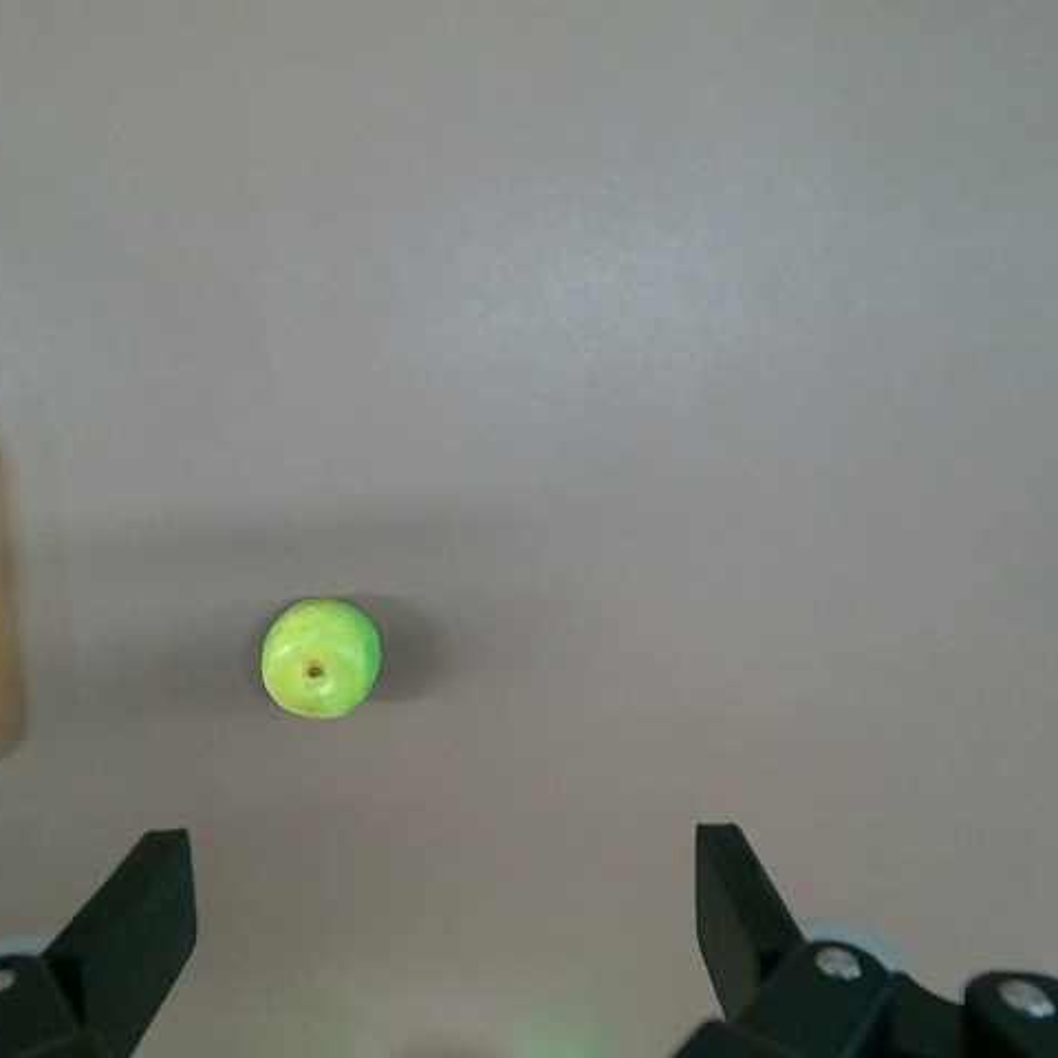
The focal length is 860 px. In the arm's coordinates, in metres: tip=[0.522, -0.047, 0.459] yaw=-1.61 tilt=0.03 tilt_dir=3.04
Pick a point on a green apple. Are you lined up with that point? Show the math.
Green apple: pixel (322, 651)
Going straight down, the gripper lands at: (481, 520)
Error right in the image ≈ -0.104 m
Error up in the image ≈ -0.077 m
Image right, in the arm's axes = (cos(yaw), sin(yaw)) = (cos(-1.61), sin(-1.61)) = (-0.039, -0.999)
Image up, in the arm's axes = (-sin(yaw), cos(yaw)) = (0.999, -0.039)
Move = error right × image right + error up × image up = -0.104 × (-0.039, -0.999) + (-0.077) × (0.999, -0.039) = (-0.073, 0.107) m
New position = tip + move = (0.522, -0.047) + (-0.073, 0.107) = (0.449, 0.060) m
Distance to move = √((-0.073)² + 0.107²) = 0.130 m
Lined up (within 0.02 m)? 0.130 ≥ 0.02, so no
